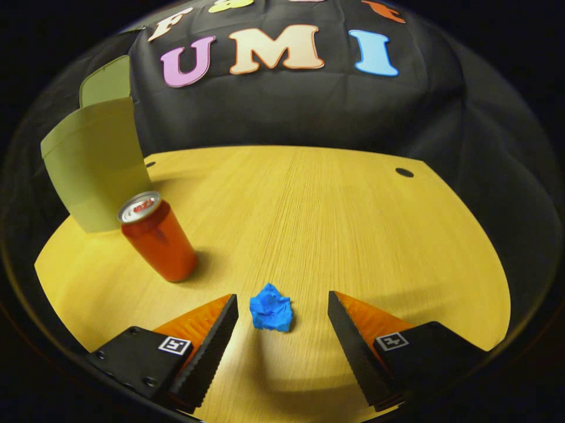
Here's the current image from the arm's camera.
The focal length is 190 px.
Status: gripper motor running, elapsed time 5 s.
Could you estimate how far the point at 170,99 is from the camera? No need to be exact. approx. 61 cm
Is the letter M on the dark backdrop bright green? No, the letter M is a pale peach colour rather than bright green.
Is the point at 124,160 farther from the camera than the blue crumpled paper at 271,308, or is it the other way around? the point at 124,160
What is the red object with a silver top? The red object with a silver top is a drinks can.
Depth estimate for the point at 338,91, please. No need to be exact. approx. 55 cm
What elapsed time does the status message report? The status message reports an elapsed time of 5 s.
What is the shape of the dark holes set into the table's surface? The dark holes in the table are round.
